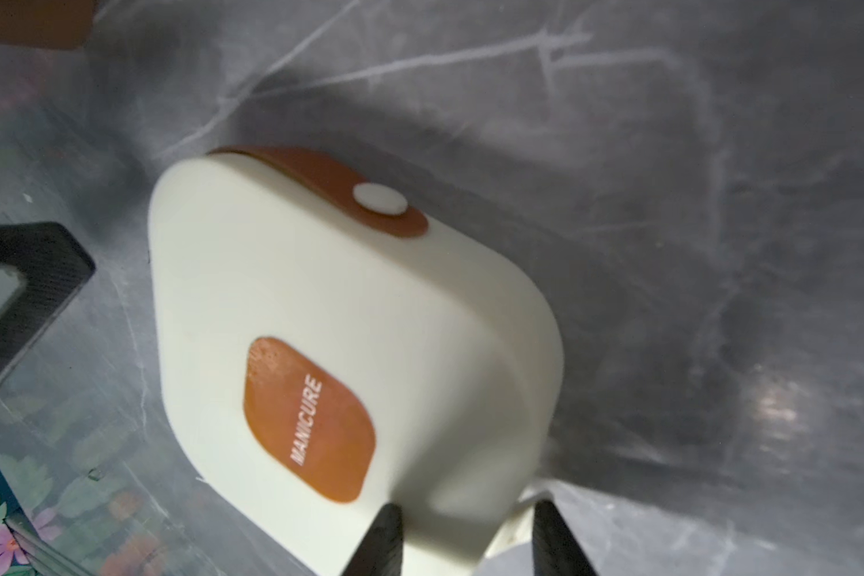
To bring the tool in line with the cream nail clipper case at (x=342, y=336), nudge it left.
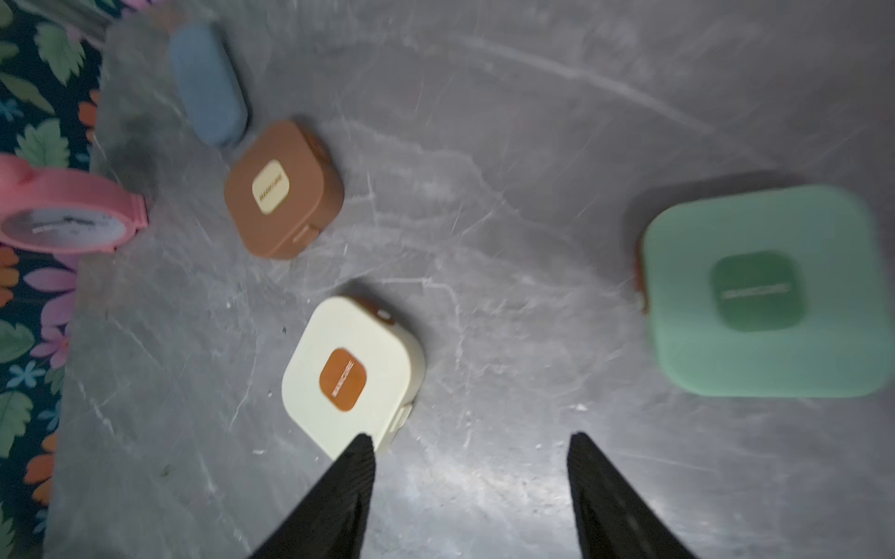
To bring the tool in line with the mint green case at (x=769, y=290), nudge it right.
